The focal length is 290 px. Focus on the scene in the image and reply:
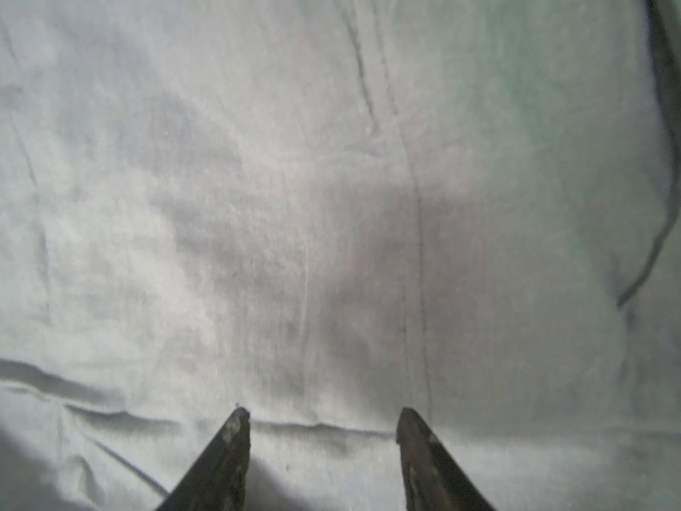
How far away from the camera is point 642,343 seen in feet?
0.363

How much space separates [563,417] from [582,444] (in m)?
0.011

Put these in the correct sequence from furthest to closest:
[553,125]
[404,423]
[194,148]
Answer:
[194,148] > [553,125] > [404,423]

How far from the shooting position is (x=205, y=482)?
0.062m

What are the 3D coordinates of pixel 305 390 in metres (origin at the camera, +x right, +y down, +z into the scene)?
(-0.016, 0.058, 0.129)

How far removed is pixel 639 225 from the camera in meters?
0.109

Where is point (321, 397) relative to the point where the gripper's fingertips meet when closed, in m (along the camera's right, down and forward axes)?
(-0.001, 0.009, 0.035)

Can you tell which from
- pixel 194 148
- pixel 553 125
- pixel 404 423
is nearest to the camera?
pixel 404 423

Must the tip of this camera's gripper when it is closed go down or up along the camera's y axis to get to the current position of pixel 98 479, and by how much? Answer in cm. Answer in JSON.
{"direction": "down", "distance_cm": 6.2}

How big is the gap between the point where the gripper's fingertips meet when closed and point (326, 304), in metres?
0.045

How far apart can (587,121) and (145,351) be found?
0.210 meters

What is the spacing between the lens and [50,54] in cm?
14.6

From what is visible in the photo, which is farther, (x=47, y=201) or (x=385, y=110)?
(x=47, y=201)

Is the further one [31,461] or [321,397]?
[31,461]

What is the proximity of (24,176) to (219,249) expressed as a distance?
0.129 metres

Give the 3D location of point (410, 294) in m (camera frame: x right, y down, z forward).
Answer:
(0.028, 0.016, 0.122)

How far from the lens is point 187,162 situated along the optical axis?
0.133 metres

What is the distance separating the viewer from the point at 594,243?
11.2cm

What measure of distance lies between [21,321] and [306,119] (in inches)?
7.55

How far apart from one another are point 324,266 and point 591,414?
0.114m

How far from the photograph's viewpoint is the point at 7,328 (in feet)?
0.501

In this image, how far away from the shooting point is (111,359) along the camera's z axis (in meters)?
0.141

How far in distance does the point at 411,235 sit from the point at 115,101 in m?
0.159

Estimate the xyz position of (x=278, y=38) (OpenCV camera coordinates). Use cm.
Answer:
(-2.8, -9.0, 12.6)

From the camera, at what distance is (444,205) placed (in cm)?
11.9

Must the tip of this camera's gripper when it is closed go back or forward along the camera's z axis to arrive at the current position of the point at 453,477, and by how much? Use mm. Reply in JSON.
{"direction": "back", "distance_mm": 28}

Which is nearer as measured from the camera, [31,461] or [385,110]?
[385,110]
